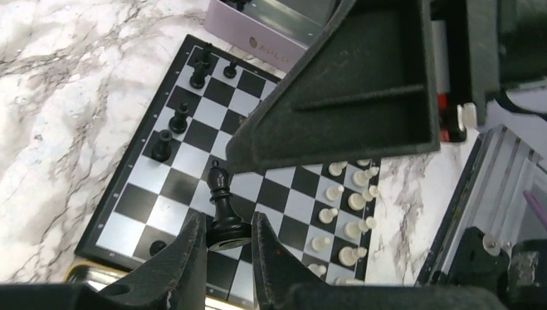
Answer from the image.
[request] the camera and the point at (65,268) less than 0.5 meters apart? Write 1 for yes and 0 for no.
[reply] 1
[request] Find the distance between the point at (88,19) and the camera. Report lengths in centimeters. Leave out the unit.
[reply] 40.9
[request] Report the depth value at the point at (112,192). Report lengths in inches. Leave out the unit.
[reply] 12.8
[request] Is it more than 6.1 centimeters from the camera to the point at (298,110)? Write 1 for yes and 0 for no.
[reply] 1
